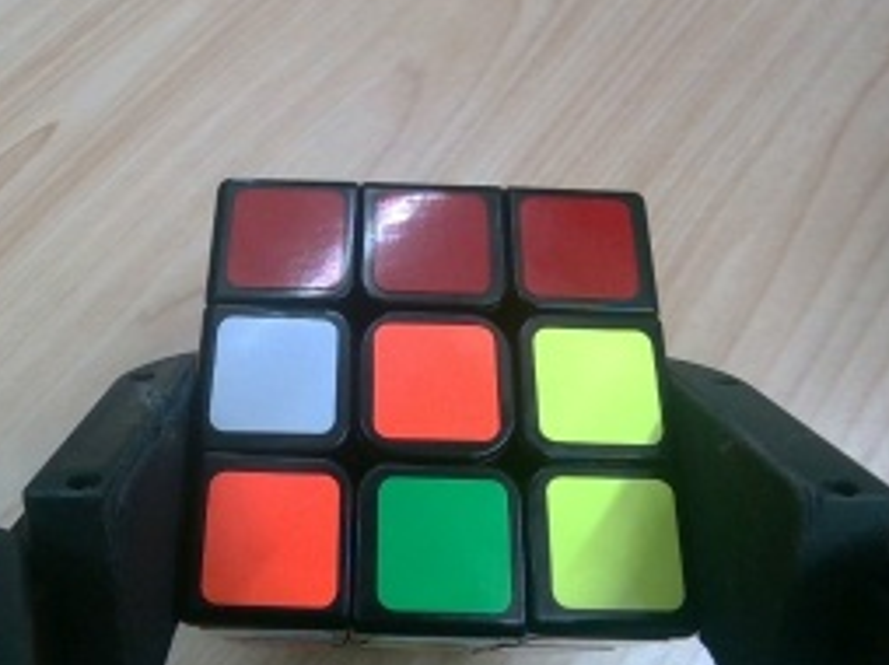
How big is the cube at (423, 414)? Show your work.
Real size ≈ 5.7 cm
Endpoints: (198, 405), (666, 424)
Size in the image = sqrt((666 - 198)^2 + (424 - 405)^2) = 468 px
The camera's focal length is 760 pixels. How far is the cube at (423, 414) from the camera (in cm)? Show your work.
Distance = focal length * real size / size in the image = 760 * 5.7 / 468 = 9.3 cm
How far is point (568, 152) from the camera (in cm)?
19.1
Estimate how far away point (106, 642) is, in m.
0.073
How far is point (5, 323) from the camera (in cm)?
17.4
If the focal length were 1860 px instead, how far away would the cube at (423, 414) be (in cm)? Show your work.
Distance = focal length * real size / size in the image = 1860 * 5.7 / 468 = 22.7 cm
